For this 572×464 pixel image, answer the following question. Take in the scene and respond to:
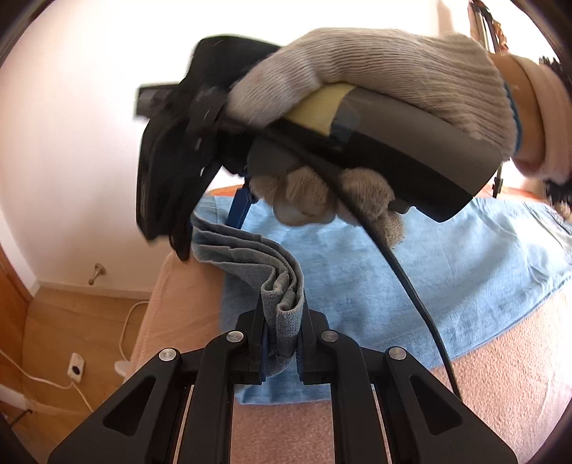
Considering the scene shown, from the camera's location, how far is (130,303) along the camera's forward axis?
1.873ft

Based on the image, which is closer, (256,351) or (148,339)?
(256,351)

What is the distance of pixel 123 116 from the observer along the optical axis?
0.29 meters

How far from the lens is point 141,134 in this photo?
32.2cm

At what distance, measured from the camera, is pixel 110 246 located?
480 mm

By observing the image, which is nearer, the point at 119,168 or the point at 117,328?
the point at 119,168

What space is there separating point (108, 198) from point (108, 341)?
0.42 meters

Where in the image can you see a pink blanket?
(500, 375)

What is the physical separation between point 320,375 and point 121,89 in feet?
1.63

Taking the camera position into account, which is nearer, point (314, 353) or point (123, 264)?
point (314, 353)

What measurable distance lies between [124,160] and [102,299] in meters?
0.54

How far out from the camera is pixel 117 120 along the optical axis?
295mm

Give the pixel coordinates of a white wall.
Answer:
(72, 143)

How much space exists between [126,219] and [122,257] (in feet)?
0.48

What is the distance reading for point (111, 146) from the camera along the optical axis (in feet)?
1.07

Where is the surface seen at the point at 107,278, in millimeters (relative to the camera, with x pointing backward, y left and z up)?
(-557, 586, -136)

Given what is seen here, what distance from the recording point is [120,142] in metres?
0.33

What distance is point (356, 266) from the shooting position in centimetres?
22.9

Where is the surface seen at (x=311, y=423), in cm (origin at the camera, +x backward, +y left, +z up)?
(-11.1, -2.0, -12.9)
